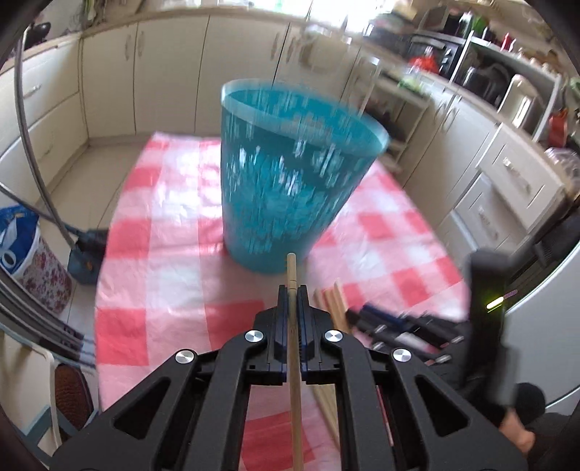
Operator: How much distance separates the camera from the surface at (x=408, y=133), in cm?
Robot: 105.1
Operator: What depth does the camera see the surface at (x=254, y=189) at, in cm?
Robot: 15.3
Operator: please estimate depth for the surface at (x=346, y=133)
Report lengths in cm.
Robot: 19.8
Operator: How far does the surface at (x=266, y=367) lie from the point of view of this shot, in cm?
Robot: 6.4
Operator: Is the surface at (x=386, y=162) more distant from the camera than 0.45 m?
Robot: yep
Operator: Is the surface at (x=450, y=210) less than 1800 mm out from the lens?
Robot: yep
